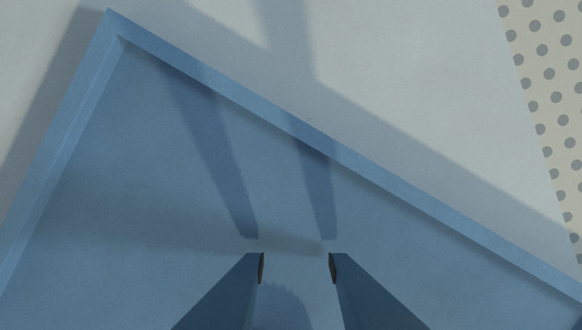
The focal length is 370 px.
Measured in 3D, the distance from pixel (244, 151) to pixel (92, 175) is 61mm.
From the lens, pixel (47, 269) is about 154mm away.
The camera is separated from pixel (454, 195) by 152mm.
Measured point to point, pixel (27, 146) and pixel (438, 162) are 165mm apart.
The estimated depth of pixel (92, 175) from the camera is 149mm.
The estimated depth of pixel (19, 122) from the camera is 149mm.
